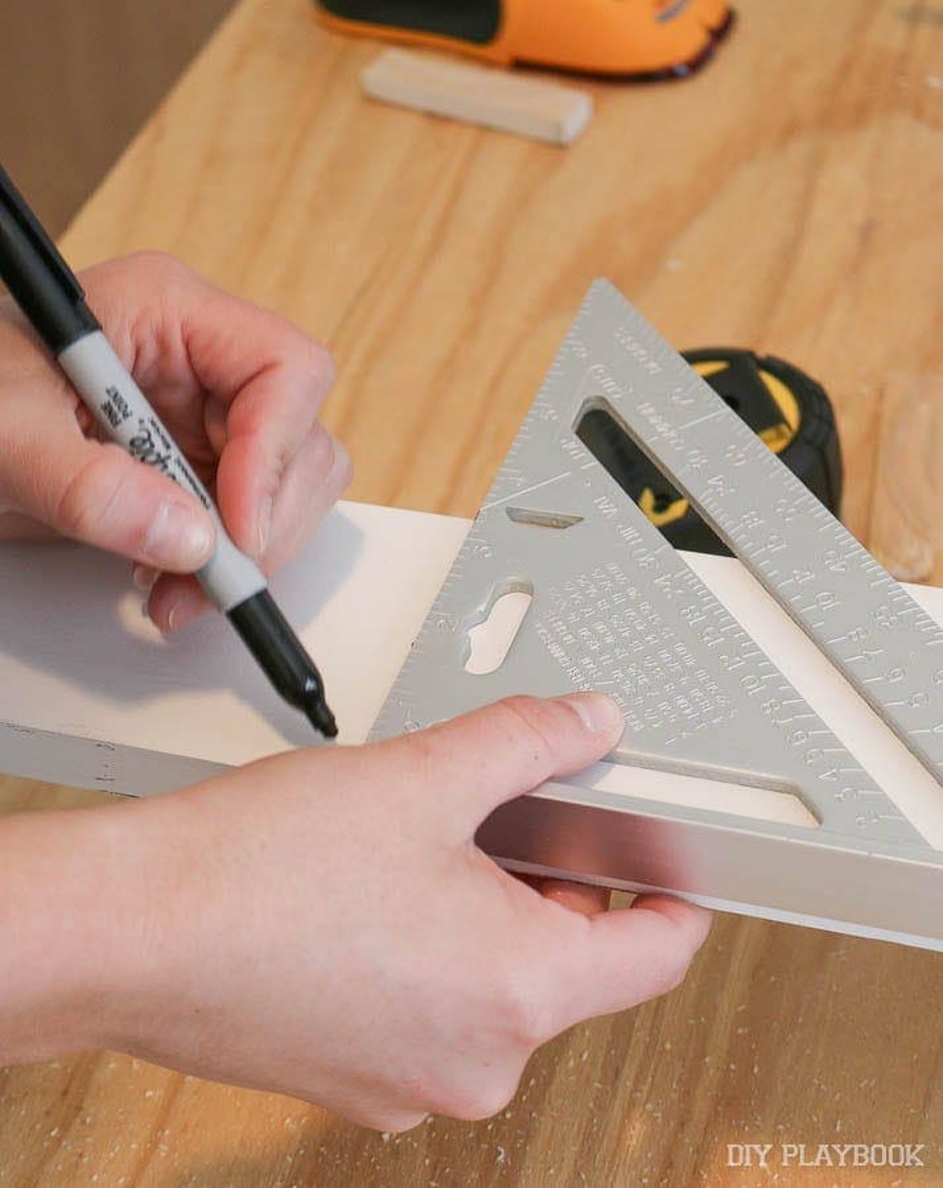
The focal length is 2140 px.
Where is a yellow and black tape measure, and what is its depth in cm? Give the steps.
Location: (762, 411)
Opposite edges: (620, 482), (831, 405)
Apparent span = sqrt((831 - 620)^2 + (482 - 405)^2) = 225 px
True span ≈ 6.5 cm
Distance from the camera = focal length * true span / apparent span = 2140 * 6.5 / 225 = 61.8 cm
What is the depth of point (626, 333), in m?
0.567
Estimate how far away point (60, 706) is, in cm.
50.7
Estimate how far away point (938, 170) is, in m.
0.772
